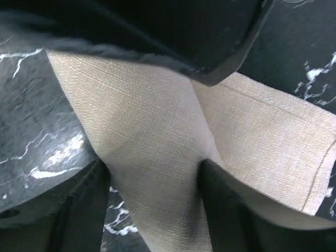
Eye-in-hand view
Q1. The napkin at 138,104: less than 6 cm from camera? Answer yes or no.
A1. no

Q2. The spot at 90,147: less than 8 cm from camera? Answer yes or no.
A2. no

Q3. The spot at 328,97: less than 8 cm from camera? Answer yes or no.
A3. no

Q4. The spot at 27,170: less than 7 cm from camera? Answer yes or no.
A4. no

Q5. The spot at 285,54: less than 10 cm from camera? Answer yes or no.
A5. no

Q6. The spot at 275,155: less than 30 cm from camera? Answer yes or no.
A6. yes

